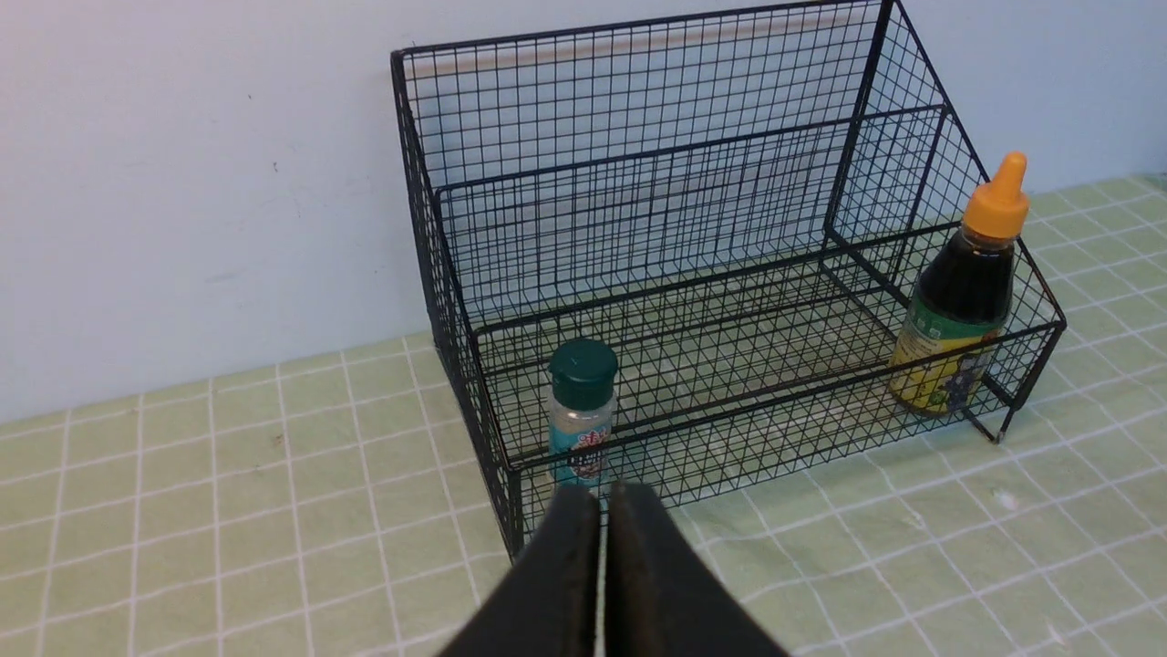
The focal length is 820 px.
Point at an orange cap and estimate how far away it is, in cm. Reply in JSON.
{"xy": [998, 203], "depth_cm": 47.5}
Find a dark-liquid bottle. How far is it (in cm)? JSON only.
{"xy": [962, 295], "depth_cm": 50.8}
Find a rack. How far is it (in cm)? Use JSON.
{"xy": [695, 179], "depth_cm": 66.3}
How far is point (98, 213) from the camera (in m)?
0.518
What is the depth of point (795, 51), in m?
0.620
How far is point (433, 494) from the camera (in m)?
0.548
